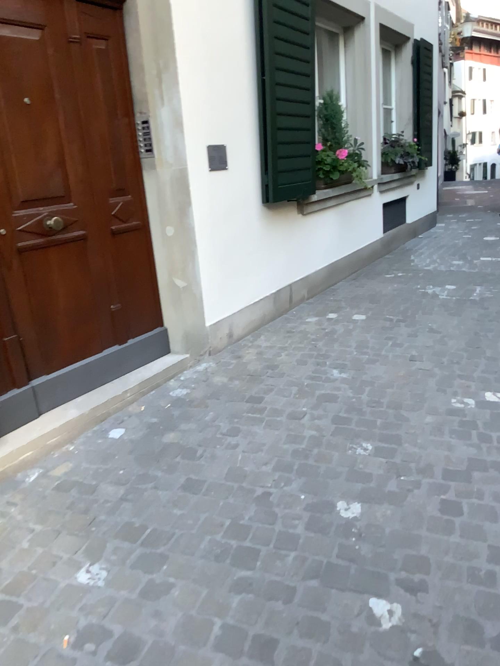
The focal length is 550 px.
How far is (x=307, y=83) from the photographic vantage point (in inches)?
161

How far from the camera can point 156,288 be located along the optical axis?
323 centimetres

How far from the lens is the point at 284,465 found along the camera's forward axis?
2.29 meters

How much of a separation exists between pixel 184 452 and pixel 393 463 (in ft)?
2.92

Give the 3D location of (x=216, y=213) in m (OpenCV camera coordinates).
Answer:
(-0.21, -0.71, 3.47)

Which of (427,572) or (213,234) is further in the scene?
(213,234)

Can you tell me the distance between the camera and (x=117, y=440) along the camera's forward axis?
8.41ft

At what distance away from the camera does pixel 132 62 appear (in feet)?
9.54

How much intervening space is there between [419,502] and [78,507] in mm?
1272

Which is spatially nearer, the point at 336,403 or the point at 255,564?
the point at 255,564

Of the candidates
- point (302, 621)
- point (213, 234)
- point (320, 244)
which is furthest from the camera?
point (320, 244)

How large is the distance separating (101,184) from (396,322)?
2242 mm

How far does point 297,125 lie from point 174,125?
4.35ft

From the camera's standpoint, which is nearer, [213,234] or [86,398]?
[86,398]

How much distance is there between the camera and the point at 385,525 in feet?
6.26

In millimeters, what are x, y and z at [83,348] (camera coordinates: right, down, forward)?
(-859, 119, 2865)

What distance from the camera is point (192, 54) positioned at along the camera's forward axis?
3.12 m

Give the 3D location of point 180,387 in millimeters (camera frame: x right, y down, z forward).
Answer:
(-384, 344, 3066)

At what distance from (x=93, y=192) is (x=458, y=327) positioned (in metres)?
2.53

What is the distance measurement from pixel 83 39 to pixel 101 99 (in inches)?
10.9

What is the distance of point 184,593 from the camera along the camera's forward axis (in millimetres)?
1658

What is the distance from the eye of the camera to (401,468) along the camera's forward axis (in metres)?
2.23

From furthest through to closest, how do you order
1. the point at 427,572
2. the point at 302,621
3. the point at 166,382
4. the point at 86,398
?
the point at 166,382 > the point at 86,398 > the point at 427,572 > the point at 302,621
